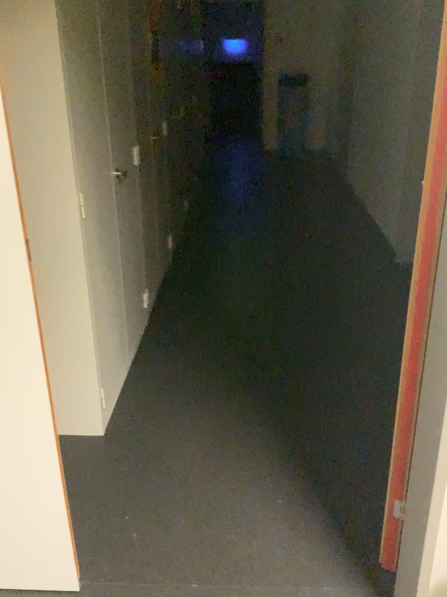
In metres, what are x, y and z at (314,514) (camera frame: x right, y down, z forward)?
(0.31, 0.73, 1.96)

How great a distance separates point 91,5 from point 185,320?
5.69ft

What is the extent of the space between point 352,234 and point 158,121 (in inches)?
73.9

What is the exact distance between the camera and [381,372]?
2.74 metres

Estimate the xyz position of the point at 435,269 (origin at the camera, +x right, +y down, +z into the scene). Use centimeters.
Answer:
(47, -6, 126)

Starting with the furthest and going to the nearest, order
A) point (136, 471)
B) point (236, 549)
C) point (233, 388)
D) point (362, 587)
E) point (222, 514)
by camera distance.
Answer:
point (233, 388) > point (136, 471) > point (222, 514) > point (236, 549) > point (362, 587)

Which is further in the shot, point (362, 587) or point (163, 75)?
point (163, 75)

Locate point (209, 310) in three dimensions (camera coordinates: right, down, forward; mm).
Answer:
(-83, 69, 3430)

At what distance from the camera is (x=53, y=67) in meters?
1.78

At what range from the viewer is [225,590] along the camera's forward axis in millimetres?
1693

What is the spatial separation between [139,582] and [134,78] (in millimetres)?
2378

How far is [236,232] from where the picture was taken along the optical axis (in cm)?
482

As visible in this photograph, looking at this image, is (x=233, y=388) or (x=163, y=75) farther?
(x=163, y=75)

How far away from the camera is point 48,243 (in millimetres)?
2023

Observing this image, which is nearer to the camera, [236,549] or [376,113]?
[236,549]

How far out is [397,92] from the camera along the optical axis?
396cm

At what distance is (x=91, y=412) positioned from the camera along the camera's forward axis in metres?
2.35

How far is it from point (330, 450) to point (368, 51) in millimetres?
3491

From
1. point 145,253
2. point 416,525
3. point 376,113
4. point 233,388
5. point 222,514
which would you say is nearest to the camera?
point 416,525

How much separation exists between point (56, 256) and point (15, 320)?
73 cm

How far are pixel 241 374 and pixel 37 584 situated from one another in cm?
133

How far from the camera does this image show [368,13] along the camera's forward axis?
176 inches

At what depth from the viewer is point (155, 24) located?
347 cm
